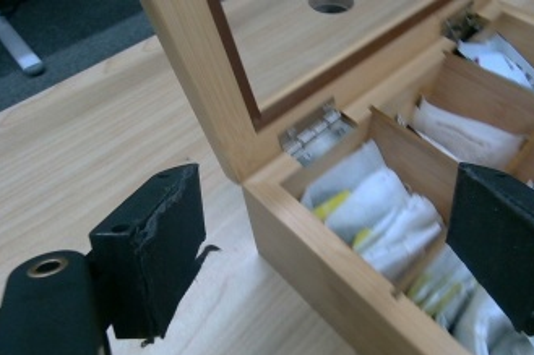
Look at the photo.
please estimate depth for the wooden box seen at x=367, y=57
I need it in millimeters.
I'd estimate 188 mm.
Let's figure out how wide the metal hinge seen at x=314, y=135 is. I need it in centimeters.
roughly 1.9 cm
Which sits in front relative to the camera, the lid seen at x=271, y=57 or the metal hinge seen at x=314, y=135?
Looks like the metal hinge.
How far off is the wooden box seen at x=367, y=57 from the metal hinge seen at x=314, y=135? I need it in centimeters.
I get 5.4 cm.
